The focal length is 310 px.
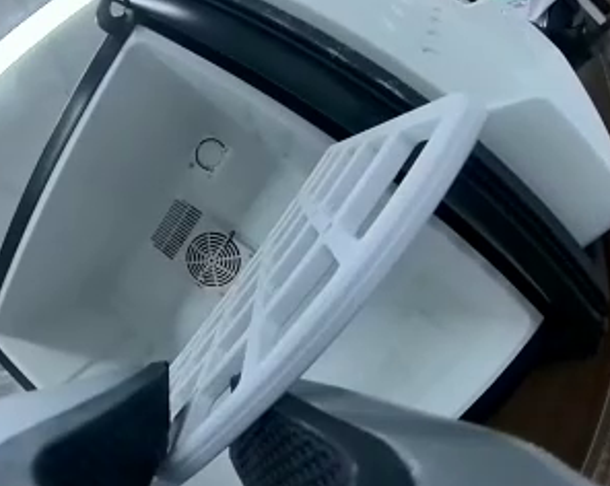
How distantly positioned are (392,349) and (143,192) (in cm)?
38.5

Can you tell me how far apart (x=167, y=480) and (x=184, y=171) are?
38.3 centimetres

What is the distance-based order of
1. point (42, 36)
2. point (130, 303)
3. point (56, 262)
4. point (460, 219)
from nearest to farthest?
point (460, 219) → point (56, 262) → point (130, 303) → point (42, 36)

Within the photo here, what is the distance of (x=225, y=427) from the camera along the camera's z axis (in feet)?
0.265

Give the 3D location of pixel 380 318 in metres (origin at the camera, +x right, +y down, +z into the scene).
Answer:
(0.099, 0.097, 0.418)

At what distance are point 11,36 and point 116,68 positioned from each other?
1851 mm

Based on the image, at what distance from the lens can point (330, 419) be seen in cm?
7.5

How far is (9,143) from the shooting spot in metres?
1.728

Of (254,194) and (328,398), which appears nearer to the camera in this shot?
(328,398)

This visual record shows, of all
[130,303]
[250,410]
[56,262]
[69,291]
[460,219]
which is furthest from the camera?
[130,303]

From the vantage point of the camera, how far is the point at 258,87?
20.2 centimetres

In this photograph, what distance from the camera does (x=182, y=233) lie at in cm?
41.6

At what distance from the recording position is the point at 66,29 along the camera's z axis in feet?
5.291

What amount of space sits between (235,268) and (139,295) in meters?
0.163

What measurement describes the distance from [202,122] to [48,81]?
2.636 metres

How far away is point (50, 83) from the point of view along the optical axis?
5.868 ft

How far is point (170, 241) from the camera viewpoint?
1.367ft

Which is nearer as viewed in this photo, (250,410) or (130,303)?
(250,410)

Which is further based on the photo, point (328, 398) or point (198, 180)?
point (198, 180)

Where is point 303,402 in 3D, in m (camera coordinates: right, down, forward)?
(0.001, 0.044, 0.083)

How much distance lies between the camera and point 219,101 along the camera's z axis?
0.282 metres

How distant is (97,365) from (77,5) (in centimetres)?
212.4

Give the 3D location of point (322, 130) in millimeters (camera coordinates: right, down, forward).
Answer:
(14, -76, 211)
